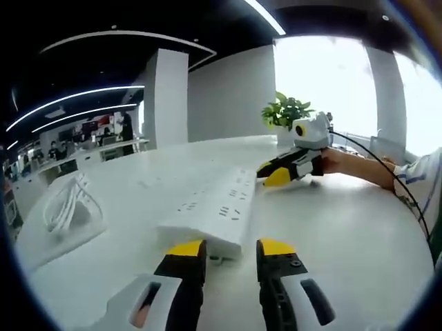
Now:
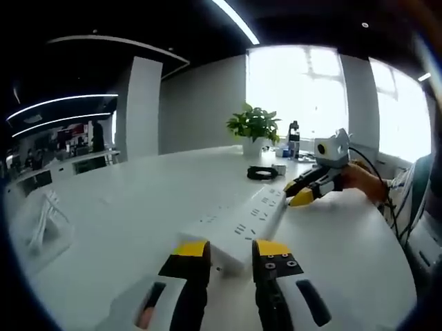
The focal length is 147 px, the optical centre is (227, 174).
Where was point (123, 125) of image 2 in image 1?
[151, 116]
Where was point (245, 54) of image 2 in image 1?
[272, 44]
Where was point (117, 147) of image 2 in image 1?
[146, 136]
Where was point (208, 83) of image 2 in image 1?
[237, 73]
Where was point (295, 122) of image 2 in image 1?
[329, 113]
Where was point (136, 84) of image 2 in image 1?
[163, 75]
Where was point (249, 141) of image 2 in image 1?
[285, 130]
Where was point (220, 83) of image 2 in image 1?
[249, 72]
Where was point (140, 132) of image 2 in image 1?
[170, 122]
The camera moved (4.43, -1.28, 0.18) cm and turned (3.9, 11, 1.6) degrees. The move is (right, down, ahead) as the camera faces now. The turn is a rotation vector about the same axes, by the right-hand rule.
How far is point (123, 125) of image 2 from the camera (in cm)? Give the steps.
In image 1: (151, 116)
Lens distortion: too large to triangulate
Estimated depth ≈ 198.2 cm
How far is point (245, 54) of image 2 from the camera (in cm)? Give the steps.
In image 1: (272, 44)
Lens distortion: too large to triangulate
Estimated depth ≈ 205.8 cm
